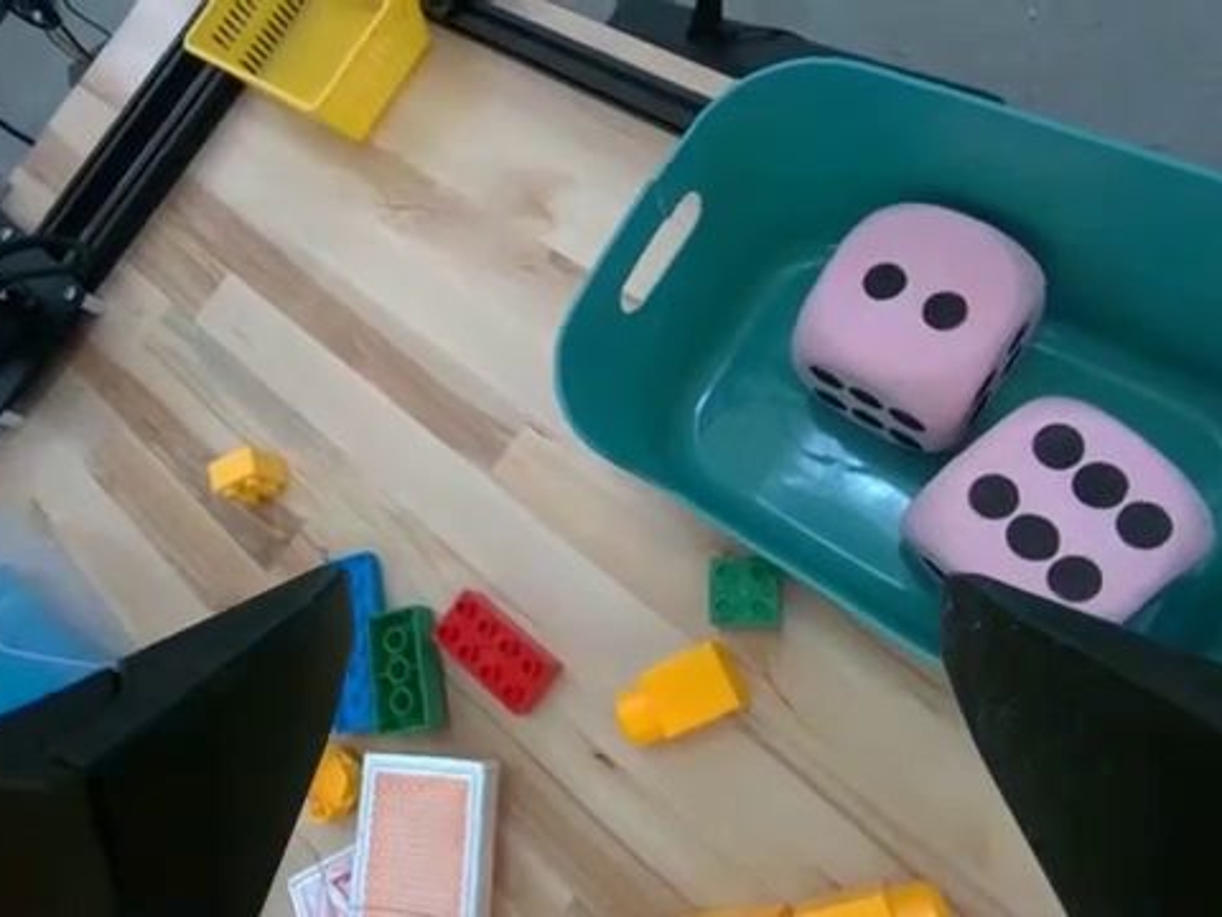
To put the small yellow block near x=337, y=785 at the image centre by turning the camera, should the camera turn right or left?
left
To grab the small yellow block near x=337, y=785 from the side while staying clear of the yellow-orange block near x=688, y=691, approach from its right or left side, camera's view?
left
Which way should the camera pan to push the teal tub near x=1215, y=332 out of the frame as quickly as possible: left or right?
left
